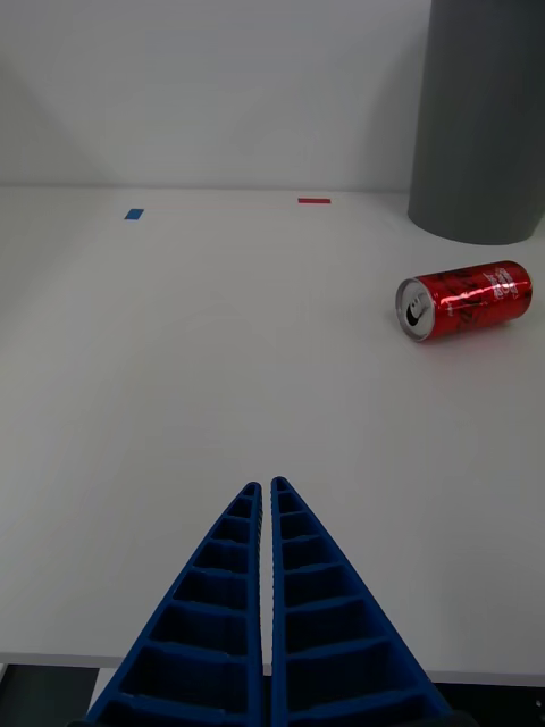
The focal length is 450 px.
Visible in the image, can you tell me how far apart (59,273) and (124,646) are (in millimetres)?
381

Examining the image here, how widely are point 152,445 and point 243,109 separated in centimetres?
49.7

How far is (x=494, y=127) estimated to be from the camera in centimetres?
43.9

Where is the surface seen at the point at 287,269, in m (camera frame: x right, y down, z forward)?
(0.018, -0.102, 0.472)

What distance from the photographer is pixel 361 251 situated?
0.506 m

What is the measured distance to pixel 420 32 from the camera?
21.01 inches

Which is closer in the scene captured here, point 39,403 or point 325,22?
point 39,403

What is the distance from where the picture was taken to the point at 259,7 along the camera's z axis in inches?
20.59

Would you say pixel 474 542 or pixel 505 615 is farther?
pixel 474 542

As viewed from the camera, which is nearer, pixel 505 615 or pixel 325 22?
pixel 505 615

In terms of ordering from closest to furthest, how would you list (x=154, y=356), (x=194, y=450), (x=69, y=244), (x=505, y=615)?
(x=505, y=615), (x=194, y=450), (x=154, y=356), (x=69, y=244)

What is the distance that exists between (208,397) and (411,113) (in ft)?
1.642

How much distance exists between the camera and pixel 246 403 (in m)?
0.321

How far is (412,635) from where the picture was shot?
0.204 m

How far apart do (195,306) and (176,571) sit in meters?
0.252

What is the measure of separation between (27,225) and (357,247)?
1.346 ft

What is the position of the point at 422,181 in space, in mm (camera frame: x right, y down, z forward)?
(181, -220, 529)

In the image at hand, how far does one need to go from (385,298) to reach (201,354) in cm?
18.9

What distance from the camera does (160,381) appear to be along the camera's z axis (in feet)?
1.112

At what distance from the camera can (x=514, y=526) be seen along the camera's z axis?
0.246 metres

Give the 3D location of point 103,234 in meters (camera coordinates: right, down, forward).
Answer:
(-0.203, -0.159, 0.540)

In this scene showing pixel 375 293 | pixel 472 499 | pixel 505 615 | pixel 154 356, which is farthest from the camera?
pixel 375 293

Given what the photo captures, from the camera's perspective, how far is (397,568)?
22.8cm
